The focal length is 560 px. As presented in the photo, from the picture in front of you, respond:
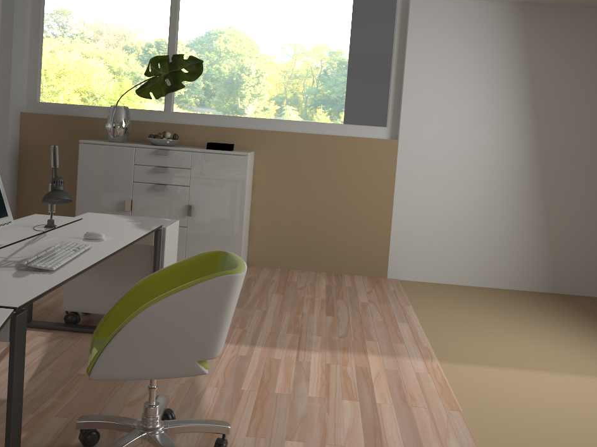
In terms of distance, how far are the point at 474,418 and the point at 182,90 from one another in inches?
151

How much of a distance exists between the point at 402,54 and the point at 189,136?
2148mm

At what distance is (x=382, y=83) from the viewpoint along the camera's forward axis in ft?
16.9

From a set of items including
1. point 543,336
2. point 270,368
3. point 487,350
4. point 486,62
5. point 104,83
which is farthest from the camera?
point 104,83

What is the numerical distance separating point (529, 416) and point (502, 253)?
255 centimetres

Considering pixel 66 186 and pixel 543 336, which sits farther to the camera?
pixel 66 186

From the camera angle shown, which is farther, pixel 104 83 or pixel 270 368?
pixel 104 83

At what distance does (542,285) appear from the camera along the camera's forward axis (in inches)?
208

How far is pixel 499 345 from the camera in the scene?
385 centimetres

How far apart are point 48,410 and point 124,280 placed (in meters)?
1.01

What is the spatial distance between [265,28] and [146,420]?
3.89 m

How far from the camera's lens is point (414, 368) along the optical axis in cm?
336

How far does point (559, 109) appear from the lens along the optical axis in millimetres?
4997

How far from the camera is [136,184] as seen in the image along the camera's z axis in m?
4.93

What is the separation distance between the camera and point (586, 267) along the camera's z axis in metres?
5.23

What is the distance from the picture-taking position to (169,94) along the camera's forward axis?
17.2 ft

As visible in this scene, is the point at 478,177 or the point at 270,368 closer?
the point at 270,368

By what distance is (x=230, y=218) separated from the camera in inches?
194

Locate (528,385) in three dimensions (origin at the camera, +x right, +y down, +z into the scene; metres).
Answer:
(1.29, 0.90, 3.26)

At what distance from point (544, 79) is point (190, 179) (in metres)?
3.32

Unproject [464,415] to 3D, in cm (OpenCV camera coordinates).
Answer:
(81, 93, 287)

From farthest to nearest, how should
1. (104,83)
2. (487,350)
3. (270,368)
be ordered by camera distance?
(104,83) > (487,350) > (270,368)

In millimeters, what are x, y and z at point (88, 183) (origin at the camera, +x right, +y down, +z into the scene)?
(-1873, -356, 4951)
